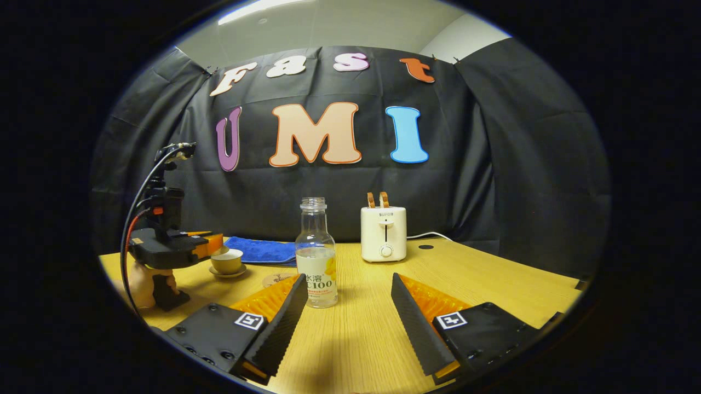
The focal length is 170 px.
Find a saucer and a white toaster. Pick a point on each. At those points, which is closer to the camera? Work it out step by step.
Saucer: at (242, 270), depth: about 33.9 cm
White toaster: at (383, 220), depth: about 47.7 cm
Comparison: 33.9 < 47.7
Closer to the camera: saucer
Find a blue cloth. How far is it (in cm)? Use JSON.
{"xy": [264, 252], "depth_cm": 47.5}
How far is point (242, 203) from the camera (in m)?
0.712
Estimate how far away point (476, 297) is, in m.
0.214
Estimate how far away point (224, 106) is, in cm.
68.1
